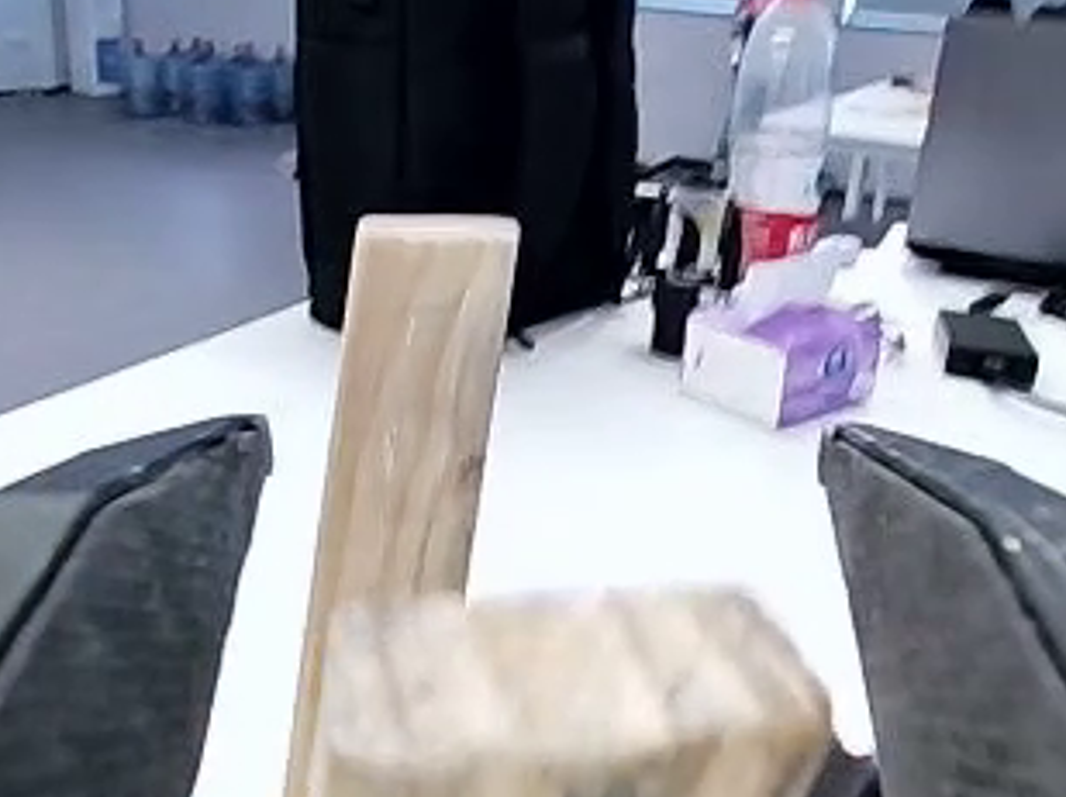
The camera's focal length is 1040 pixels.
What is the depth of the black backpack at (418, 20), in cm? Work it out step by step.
True size ~ 25.2 cm
Endpoints: (298, 20), (633, 20)
Size in pixels = 633 - 298 = 335 px
Depth = focal length * true size / size in pixels = 1040 * 25.2 / 335 = 78.2 cm
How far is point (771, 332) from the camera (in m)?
0.759
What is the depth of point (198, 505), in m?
0.086
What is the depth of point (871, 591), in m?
0.088
